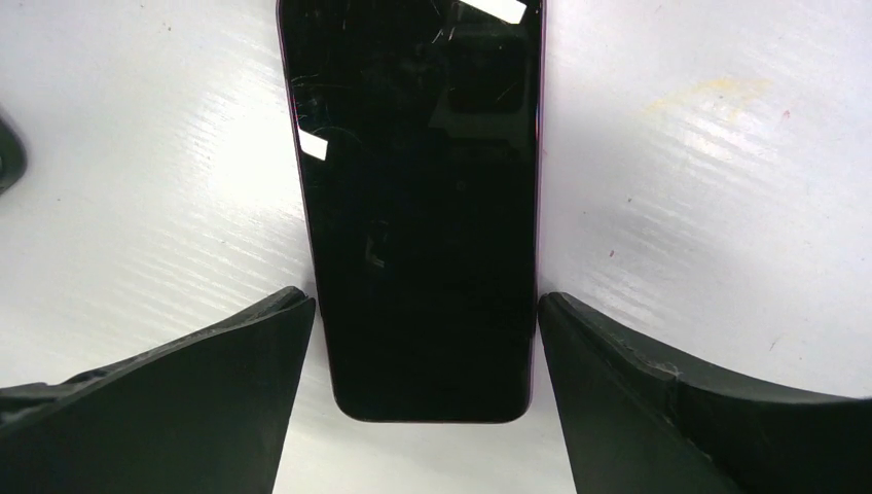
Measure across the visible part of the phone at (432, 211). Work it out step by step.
Physical size ≈ 7.0 cm
Endpoints: (305, 211), (536, 211)
Apparent size = 536 - 305 = 231 px
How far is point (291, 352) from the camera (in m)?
0.13
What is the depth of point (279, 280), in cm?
15.4
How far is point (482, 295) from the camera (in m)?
0.14
